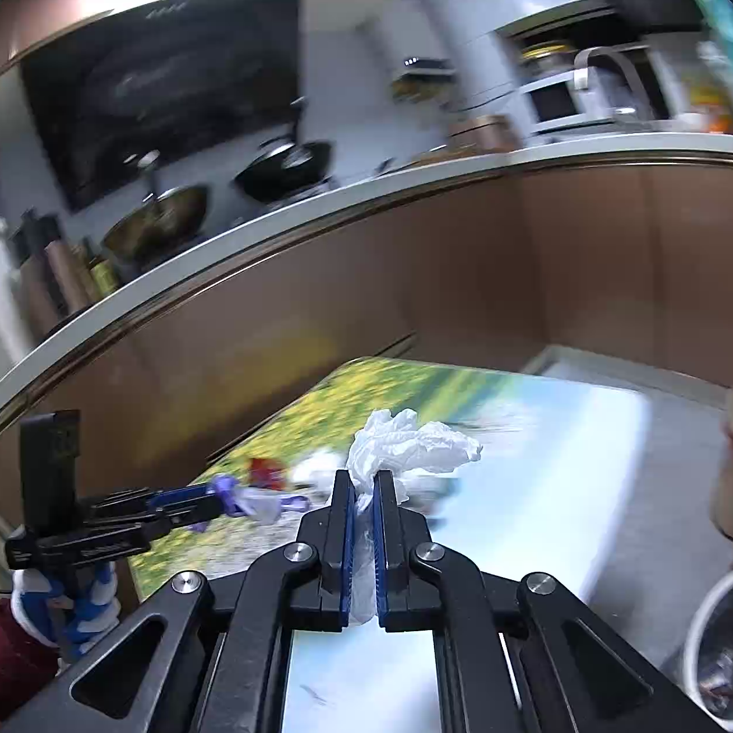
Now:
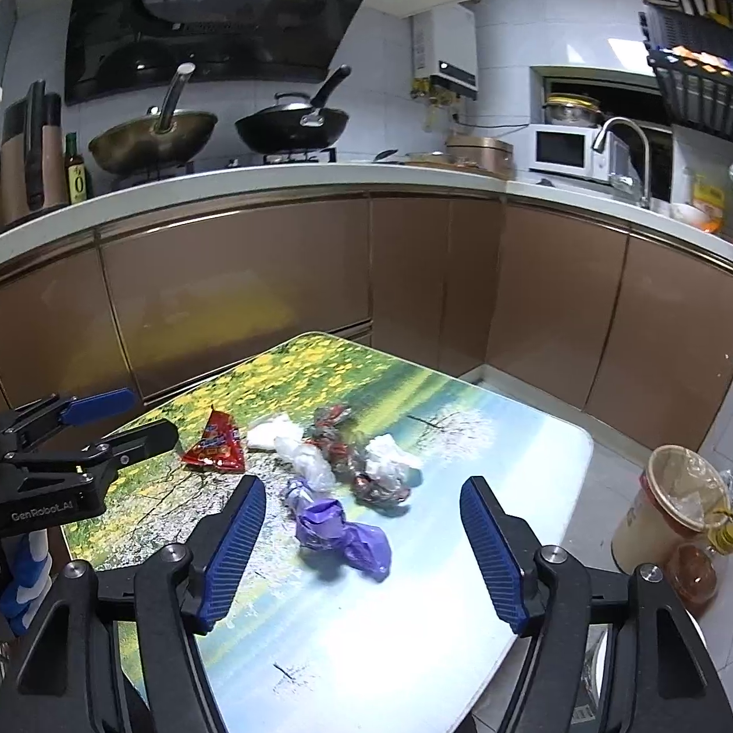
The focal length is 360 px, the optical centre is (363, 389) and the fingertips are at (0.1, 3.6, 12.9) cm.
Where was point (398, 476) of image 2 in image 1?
[428, 489]
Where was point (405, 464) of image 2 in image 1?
[435, 476]
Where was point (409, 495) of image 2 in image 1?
[442, 509]
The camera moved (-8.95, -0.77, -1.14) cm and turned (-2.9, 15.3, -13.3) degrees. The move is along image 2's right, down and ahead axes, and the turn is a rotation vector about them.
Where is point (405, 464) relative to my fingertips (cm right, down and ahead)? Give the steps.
In image 1: (435, 476)
Lens distortion: small
Without the rotation = (435, 476) rotated by (2.9, -15.3, 13.3) degrees = (319, 459)
Disparity in x = 319 - 405 = -86 px
Pixels from centre = 319 - 363 = -44 px
Depth = (focal length × move right - pixels from centre × move ahead) / disparity = (360 × (-8.95) - (-44) × (-1.14)) / (-86) = (-3222 - 50.16) / (-86) = -3272.16 / (-86) = 38.0 cm
Right of the camera ≈ 4.6 cm
Down from the camera ≈ 8.0 cm
Offset = (right, down, depth) - fingertips = (4.6, 8.0, 38.0) - (0.1, 3.6, 12.9) = (4.5, 4.4, 25.1) cm
Is that point where the fingertips would close? no
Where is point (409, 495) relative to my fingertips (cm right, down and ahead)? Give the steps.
In image 1: (442, 509)
Lens distortion: small
Without the rotation = (442, 509) rotated by (2.9, -15.3, 13.3) degrees = (318, 491)
Disparity in x = 318 - 409 = -91 px
Pixels from centre = 318 - 363 = -45 px
Depth = (focal length × move right - pixels from centre × move ahead) / disparity = (360 × (-8.95) - (-45) × (-1.14)) / (-91) = (-3222 - 51.3) / (-91) = -3273.3 / (-91) = 36.0 cm
Right of the camera ≈ 4.8 cm
Down from the camera ≈ 11.0 cm
Offset = (right, down, depth) - fingertips = (4.8, 11.0, 36.0) - (0.1, 3.6, 12.9) = (4.7, 7.4, 23.1) cm
Is that point where the fingertips would close? no
